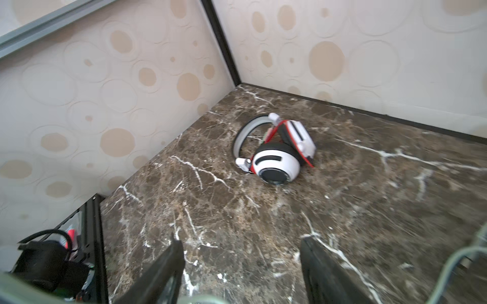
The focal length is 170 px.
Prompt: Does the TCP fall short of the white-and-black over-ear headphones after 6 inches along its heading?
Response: yes

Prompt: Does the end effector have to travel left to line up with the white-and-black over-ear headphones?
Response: no

